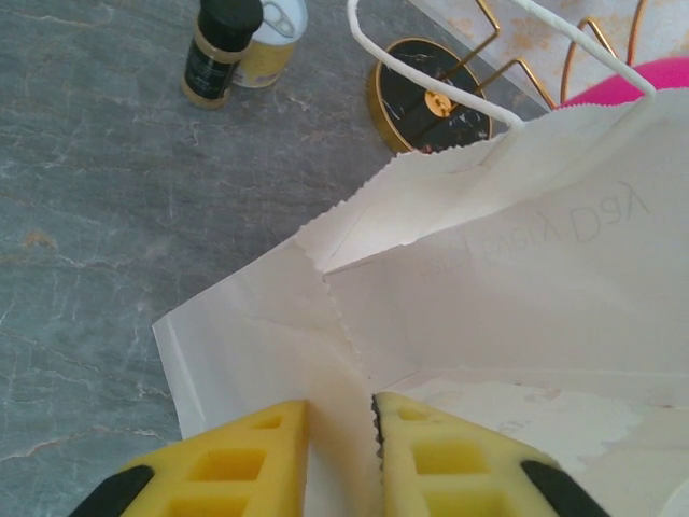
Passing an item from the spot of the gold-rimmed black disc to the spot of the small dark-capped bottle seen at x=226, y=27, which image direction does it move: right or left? left
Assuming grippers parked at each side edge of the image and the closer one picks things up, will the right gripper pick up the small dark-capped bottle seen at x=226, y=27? no
